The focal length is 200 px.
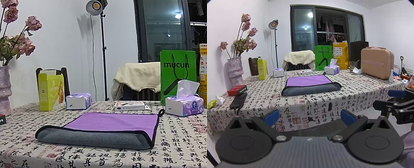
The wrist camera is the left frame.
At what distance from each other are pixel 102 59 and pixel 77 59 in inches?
12.37

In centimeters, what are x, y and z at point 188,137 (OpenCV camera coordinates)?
(21.7, 12.8, 46.7)

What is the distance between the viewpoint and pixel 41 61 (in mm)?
1419

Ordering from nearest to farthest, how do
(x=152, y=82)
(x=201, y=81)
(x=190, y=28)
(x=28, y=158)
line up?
(x=28, y=158) → (x=201, y=81) → (x=152, y=82) → (x=190, y=28)

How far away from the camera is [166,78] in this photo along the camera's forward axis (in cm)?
93.4

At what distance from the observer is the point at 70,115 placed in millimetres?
793

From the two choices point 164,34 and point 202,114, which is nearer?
point 202,114

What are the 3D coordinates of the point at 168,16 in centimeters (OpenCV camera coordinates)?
(81.8, -87.5, 236.0)

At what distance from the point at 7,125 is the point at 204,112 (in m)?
0.77

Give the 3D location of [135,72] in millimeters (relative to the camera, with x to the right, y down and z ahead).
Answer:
(286, -104, 1801)

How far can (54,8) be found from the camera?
5.347 ft

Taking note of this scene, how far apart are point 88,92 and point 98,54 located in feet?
1.41

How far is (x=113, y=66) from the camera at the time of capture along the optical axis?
232.1 cm

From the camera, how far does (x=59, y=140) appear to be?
46.4 centimetres

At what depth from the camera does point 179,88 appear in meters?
0.72

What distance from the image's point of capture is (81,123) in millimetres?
640

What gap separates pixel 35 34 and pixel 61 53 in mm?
411

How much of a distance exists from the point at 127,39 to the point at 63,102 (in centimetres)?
148.3

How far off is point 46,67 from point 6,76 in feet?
2.04

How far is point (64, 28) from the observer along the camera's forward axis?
5.938 ft

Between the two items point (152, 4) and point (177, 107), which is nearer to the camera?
point (177, 107)

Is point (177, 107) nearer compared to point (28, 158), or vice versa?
point (28, 158)

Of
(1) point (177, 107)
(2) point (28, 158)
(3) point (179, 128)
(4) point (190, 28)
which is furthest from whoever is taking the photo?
(4) point (190, 28)
